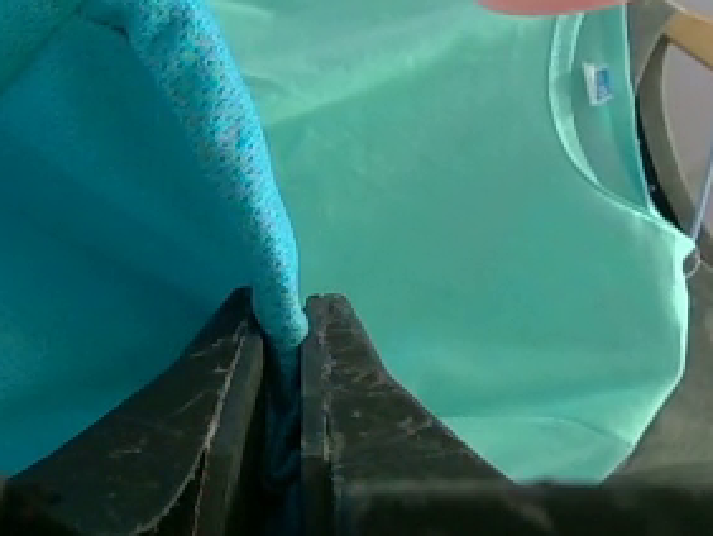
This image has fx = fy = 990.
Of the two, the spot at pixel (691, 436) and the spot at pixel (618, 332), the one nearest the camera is the spot at pixel (618, 332).
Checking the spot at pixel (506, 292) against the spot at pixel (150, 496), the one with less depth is the spot at pixel (150, 496).
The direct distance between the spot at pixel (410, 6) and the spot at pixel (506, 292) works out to 7 in.
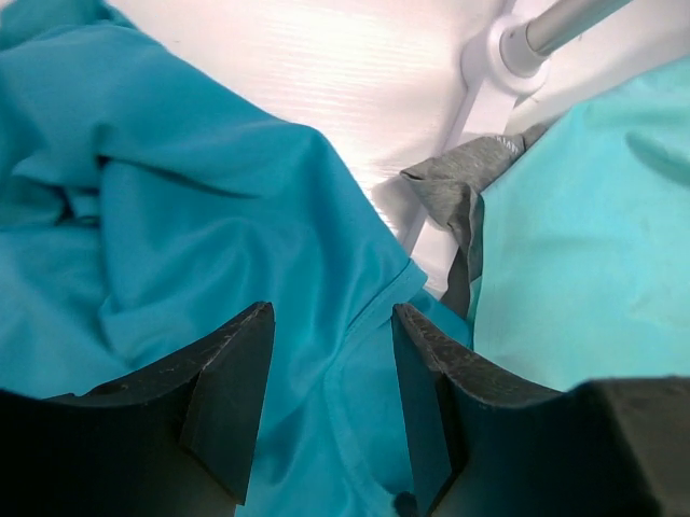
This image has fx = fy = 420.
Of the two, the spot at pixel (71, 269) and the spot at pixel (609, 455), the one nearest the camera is the spot at pixel (609, 455).
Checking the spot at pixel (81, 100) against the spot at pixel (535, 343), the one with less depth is the spot at pixel (81, 100).
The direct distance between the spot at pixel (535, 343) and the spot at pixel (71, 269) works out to 10 in.
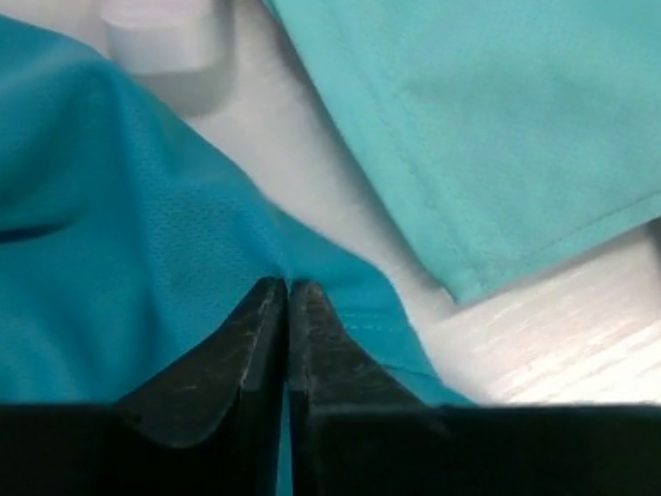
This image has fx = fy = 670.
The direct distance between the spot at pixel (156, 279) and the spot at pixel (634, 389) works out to 5 in.
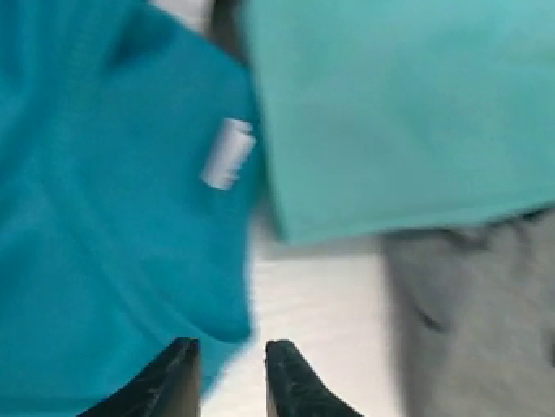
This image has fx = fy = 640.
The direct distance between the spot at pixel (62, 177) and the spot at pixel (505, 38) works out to 9 in.
